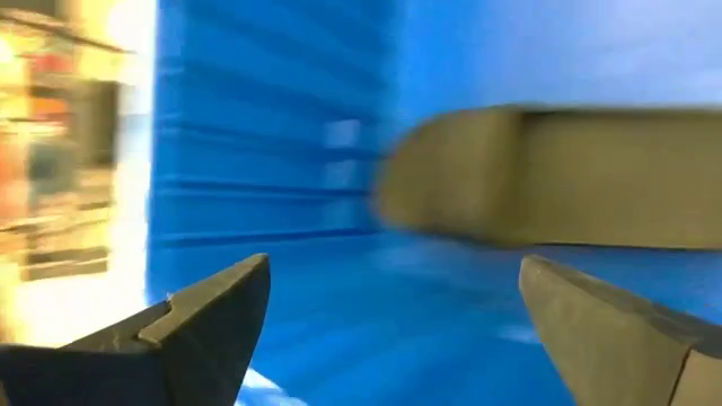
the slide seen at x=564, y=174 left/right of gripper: right
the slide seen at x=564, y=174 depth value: 21.3 cm
